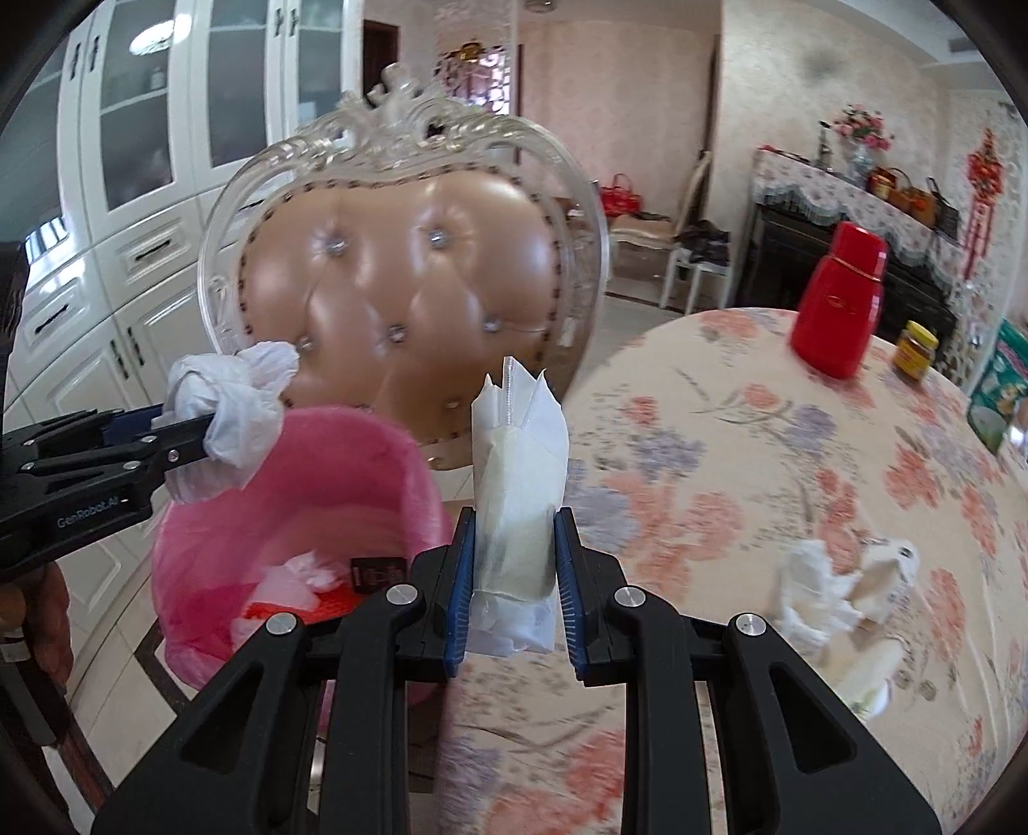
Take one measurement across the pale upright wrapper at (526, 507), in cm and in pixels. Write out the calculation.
True span ≈ 2.6 cm
Edge pixels: (474, 506), (559, 508)
Span in pixels = sqrt((559 - 474)^2 + (508 - 506)^2) = 85 px
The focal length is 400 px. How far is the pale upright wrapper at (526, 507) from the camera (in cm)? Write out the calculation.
Depth = focal length * true span / span in pixels = 400 * 2.6 / 85 = 12.2 cm
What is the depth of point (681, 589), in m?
0.240
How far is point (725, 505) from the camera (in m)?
0.296
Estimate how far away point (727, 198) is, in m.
1.943
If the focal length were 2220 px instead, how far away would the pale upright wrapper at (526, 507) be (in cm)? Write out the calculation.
Depth = focal length * true span / span in pixels = 2220 * 2.6 / 85 = 67.9 cm
